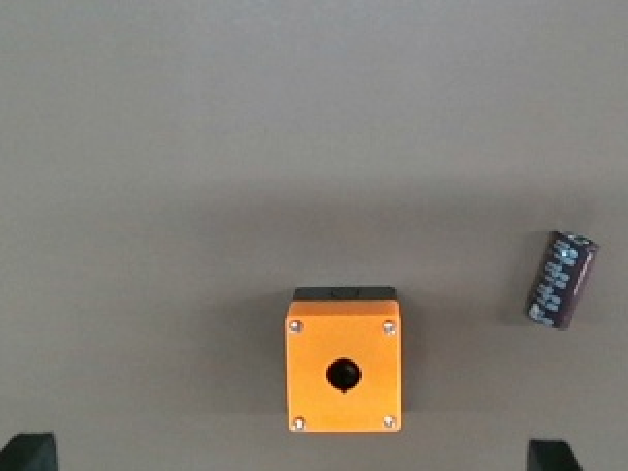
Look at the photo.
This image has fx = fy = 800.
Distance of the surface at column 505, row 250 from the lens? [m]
0.545 m
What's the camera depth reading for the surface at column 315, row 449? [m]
0.590 m
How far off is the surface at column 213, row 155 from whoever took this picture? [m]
0.543 m
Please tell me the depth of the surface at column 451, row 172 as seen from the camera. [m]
0.534 m
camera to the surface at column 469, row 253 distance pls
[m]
0.547 m
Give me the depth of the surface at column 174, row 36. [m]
0.525 m
